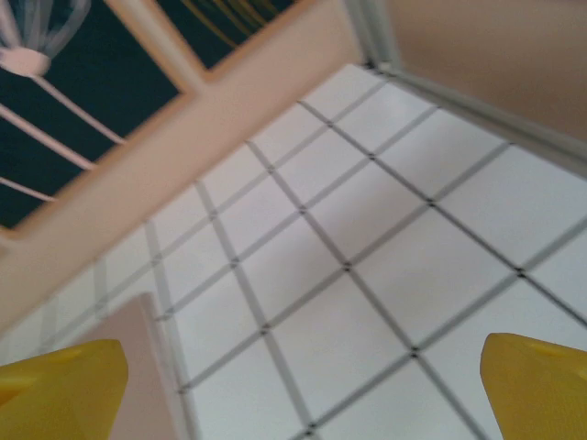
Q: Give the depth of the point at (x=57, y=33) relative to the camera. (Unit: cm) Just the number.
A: 40.3
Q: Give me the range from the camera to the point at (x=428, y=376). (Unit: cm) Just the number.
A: 25.9
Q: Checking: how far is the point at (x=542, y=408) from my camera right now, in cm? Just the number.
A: 7.1
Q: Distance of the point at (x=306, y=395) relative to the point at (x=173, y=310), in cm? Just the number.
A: 20.1
